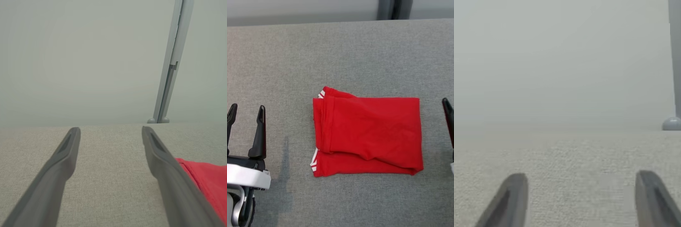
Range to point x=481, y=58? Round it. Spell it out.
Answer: Seventy-three centimetres
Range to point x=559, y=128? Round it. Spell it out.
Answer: Seventy-four centimetres
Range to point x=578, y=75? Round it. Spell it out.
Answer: Sixty-eight centimetres
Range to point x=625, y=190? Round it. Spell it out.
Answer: Twenty-nine centimetres
